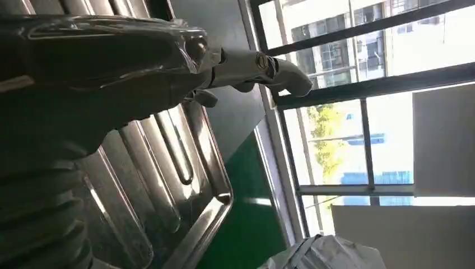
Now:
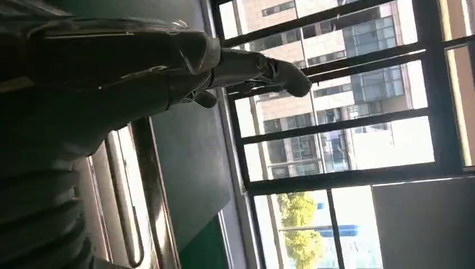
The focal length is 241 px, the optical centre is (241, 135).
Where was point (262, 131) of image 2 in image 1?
[289, 41]
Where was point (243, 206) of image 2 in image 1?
[272, 121]
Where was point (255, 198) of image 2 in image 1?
[285, 112]
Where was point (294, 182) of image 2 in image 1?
[324, 94]
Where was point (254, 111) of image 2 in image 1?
[280, 17]
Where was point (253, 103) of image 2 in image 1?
[277, 9]
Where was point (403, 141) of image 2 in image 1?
[457, 37]
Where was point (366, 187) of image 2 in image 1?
[406, 94]
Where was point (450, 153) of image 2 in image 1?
out of view
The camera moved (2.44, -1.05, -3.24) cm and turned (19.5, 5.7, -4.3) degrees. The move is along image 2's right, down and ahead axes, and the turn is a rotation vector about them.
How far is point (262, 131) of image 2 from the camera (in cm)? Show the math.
Same point in image 1: (289, 41)
Lens distortion: small
Without the rotation = (289, 41) rotated by (-19.5, -5.7, 4.3) degrees = (265, 131)
Disparity in x = 265 − 262 = 3 px, too small to triangulate
Estimated depth ≈ 208.2 cm
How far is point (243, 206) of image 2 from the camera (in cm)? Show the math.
Same point in image 1: (272, 121)
Lens distortion: small
Without the rotation = (272, 121) rotated by (-19.5, -5.7, 4.3) degrees = (246, 206)
Disparity in x = 246 − 243 = 3 px, too small to triangulate
Estimated depth ≈ 203.2 cm
